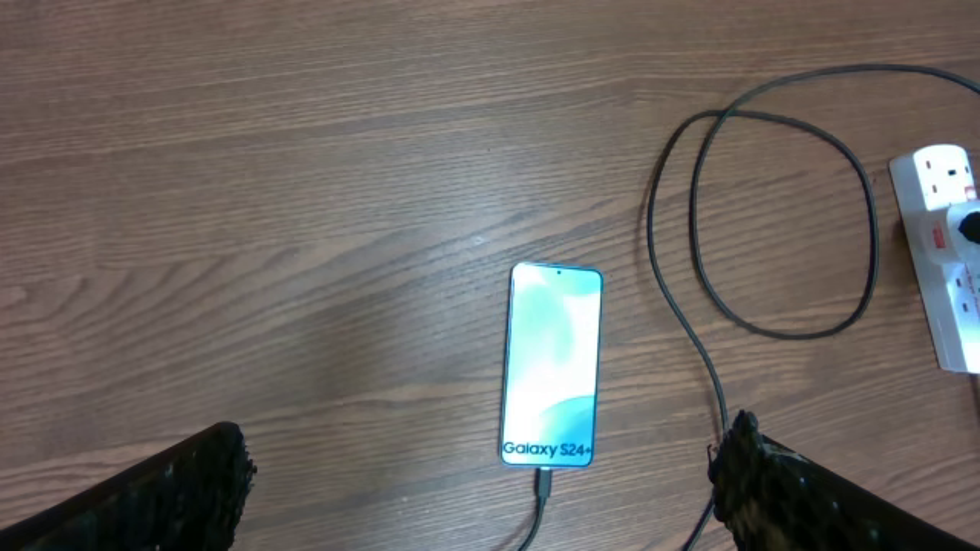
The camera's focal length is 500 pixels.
Discarding the one that sits higher in the picture, which of the white adapter or the phone is kept?
the phone

An arm moving in from the image's right side grabs the first object it reaches horizontally. Which is it, the white adapter or the phone?
the white adapter

Suppose the robot picks up the white adapter, then the phone. Which way does its hand move between the picks, right or left?
left

